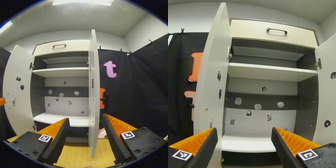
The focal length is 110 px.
Input: In this picture, how far from the camera is the shoe cabinet @ (267,86)? Use inches.
Output: 33.4
Input: In this picture, how far from the camera is the surface at (299,15)? Use inches.
Output: 67.5
Input: In this picture, how far from the camera is the surface at (247,26)? Use inches.
Output: 19.8
Input: In this picture, how far from the camera is the drawer @ (273,33)? Use inches.
Output: 19.7
Input: In this picture, how far from the camera is the surface at (281,149)? Use inches.
Output: 3.7
